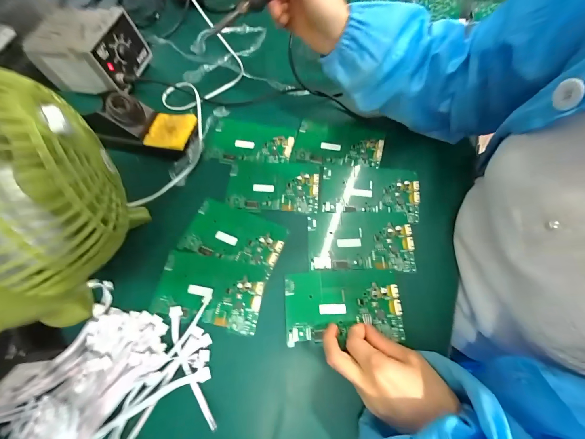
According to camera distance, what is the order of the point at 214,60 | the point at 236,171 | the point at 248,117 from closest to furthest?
the point at 236,171 < the point at 248,117 < the point at 214,60

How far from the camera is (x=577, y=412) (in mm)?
174

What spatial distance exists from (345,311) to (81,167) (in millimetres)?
295

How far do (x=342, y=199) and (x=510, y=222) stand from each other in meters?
0.186

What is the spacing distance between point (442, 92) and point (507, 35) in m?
0.093

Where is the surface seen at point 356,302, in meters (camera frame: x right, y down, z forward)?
(0.076, 0.098, 0.306)

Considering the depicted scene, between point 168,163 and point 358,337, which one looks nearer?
point 358,337

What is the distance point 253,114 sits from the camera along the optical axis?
17.43 inches

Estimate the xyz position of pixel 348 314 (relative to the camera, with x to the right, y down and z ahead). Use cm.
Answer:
(6.5, 11.1, 30.1)

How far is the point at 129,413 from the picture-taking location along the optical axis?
26.2 cm

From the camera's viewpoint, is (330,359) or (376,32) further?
(376,32)

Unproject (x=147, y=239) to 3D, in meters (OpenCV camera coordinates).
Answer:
(-0.198, 0.027, 0.354)

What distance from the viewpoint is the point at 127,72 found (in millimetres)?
452

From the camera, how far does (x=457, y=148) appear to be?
15.17 inches

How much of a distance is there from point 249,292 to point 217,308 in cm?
4.2

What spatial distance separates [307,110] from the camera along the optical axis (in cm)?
44.3

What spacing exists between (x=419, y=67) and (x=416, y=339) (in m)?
0.312

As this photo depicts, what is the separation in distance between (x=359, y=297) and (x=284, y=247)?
110 millimetres

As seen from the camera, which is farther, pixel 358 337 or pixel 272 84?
pixel 272 84

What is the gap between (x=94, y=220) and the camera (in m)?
0.224

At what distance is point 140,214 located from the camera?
13.90 inches

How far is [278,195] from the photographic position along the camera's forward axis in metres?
0.373

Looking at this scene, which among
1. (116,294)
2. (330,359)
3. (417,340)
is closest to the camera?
(330,359)
